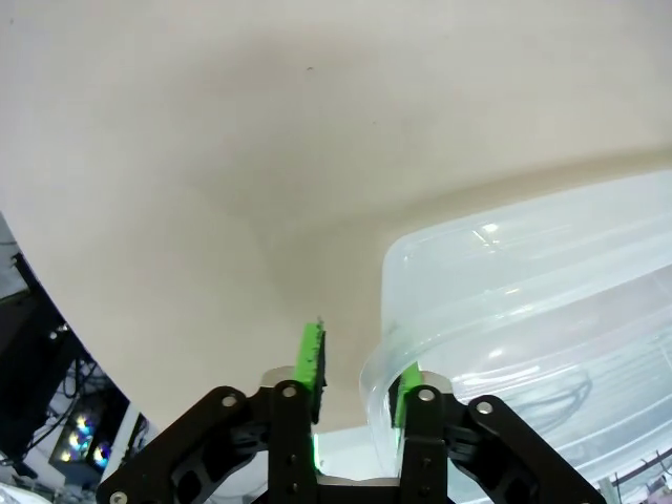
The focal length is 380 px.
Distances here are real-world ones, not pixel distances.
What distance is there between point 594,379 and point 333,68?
317 millimetres

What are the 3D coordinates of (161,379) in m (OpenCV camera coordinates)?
(-0.140, 0.098, 0.272)

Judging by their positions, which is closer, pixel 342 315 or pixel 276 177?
pixel 276 177

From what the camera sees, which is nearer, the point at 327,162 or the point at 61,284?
the point at 327,162

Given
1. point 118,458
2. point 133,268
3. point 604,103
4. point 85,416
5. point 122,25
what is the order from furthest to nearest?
point 85,416, point 118,458, point 133,268, point 604,103, point 122,25

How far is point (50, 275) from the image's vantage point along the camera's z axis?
22.1 cm

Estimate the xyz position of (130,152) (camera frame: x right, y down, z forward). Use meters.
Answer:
(-0.112, -0.057, 0.182)

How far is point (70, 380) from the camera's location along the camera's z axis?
127.4 centimetres

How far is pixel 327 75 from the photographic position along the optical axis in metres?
0.166

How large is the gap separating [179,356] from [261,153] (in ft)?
0.540

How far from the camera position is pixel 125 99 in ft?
0.546

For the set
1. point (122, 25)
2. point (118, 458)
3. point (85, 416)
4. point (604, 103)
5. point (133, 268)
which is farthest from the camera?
point (85, 416)

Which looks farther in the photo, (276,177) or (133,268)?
(133,268)

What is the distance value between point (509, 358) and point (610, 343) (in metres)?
0.100

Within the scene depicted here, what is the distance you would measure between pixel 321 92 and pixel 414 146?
0.174 ft

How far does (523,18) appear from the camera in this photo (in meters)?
0.147

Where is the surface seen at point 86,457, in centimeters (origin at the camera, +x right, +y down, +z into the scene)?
(-110.8, 88.8, 126.6)

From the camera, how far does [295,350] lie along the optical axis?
0.253 metres

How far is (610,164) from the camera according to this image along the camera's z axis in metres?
0.185

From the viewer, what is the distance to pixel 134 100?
0.167m

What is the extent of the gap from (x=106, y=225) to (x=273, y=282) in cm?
11.1

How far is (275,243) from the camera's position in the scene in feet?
0.692

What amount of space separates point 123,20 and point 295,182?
0.421ft
